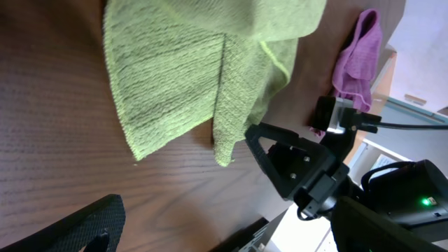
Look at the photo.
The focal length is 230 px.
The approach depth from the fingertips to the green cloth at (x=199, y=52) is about 11.4 centimeters.
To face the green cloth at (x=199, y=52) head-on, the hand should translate 2.0 centimeters left and 4.6 centimeters up.
